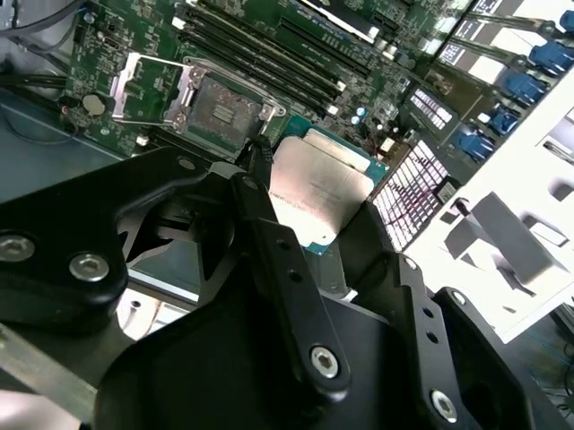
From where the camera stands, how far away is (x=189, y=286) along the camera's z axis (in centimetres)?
27.1

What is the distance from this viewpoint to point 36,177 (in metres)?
0.286

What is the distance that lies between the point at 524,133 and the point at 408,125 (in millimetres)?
142

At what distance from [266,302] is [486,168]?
18.0 cm

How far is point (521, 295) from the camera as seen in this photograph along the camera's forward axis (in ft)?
1.599

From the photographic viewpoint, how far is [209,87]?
12.88 inches

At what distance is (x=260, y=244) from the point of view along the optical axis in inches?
3.41

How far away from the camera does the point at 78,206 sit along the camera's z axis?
7.7 cm

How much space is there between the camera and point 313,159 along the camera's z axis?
0.143 m

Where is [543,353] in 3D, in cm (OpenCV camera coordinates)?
(131.5, 72.3, 179.4)

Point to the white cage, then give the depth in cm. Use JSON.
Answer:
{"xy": [529, 206], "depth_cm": 40.3}

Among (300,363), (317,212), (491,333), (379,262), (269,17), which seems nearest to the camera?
(300,363)

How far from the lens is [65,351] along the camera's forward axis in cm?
6.0

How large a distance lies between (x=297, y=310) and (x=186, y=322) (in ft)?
0.071

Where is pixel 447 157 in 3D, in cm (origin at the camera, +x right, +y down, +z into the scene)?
(11.9, -4.0, 25.9)

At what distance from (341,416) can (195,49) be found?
32.0 centimetres

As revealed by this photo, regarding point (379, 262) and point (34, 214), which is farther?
point (379, 262)

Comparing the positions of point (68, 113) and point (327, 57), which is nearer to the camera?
point (327, 57)

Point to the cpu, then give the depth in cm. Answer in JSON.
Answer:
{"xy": [318, 192], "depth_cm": 15.0}
